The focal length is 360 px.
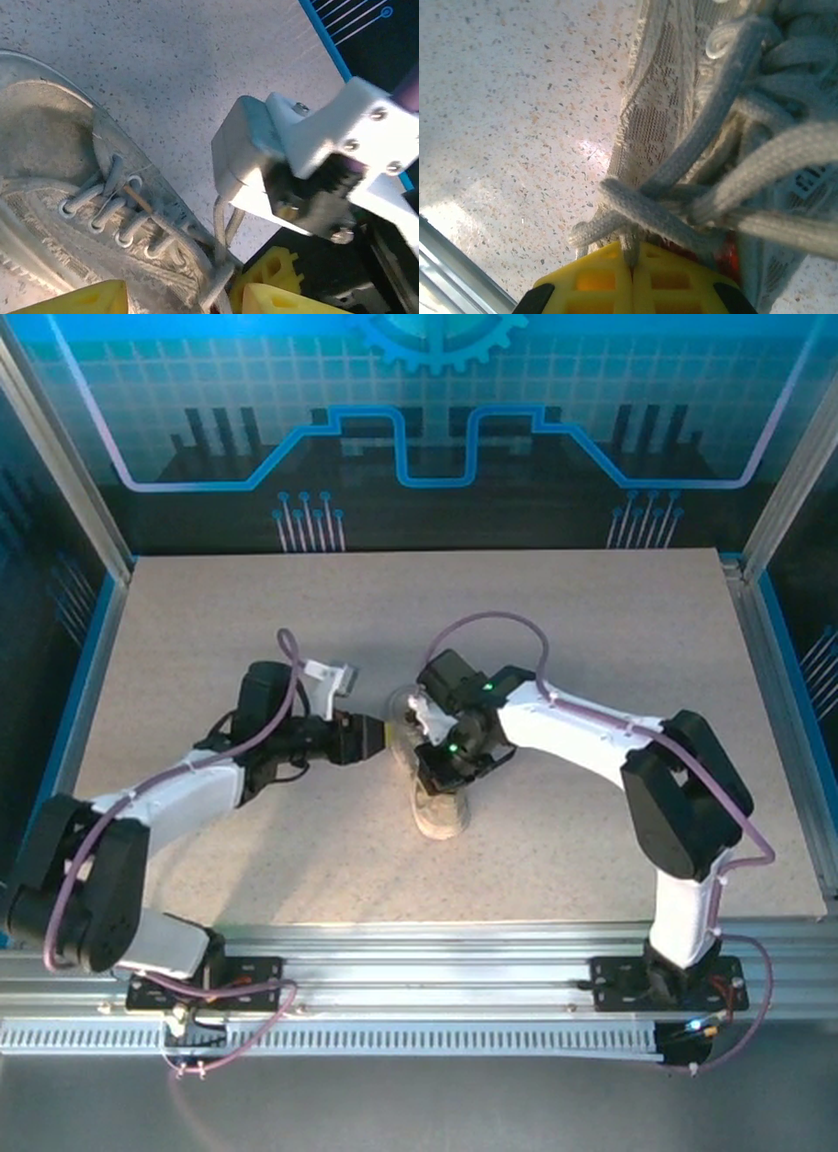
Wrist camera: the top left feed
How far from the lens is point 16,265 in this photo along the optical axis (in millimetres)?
158

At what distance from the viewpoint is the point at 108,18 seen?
0.975 feet

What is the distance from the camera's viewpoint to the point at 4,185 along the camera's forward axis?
14.6 cm

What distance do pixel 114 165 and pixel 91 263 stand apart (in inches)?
2.05

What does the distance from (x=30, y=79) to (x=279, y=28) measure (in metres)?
0.44

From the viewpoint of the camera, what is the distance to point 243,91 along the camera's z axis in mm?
403

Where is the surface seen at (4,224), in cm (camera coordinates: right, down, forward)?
(-8.8, 2.9, 14.5)

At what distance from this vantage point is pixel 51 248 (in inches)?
5.92

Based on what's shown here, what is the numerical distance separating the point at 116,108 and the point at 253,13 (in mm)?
311

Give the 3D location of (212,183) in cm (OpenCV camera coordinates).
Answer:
(0.2, 2.3, 30.8)

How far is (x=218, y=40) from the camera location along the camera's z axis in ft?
1.33

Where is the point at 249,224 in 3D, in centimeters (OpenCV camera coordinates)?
(3.5, 6.1, 32.2)

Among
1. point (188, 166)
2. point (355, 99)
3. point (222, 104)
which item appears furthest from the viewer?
point (222, 104)

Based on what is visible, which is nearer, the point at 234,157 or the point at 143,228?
the point at 234,157

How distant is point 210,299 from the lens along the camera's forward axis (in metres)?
0.16

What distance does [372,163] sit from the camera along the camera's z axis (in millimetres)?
94

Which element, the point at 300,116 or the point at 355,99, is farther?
the point at 300,116

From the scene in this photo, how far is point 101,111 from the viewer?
0.657ft

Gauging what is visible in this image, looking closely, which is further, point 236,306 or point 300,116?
point 236,306

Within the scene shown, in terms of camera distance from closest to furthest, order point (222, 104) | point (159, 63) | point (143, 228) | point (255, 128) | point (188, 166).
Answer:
point (255, 128) < point (143, 228) < point (188, 166) < point (159, 63) < point (222, 104)

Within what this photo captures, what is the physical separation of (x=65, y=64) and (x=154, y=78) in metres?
0.08

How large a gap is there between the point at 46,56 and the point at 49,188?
125 mm
